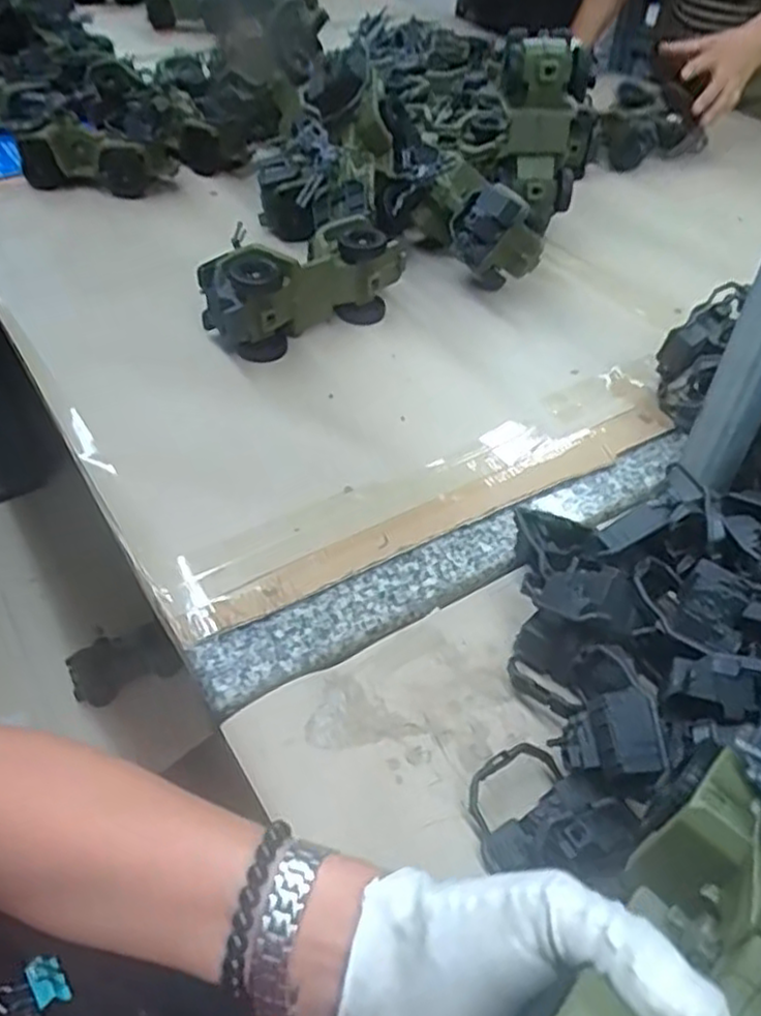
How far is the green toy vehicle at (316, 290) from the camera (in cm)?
70.3
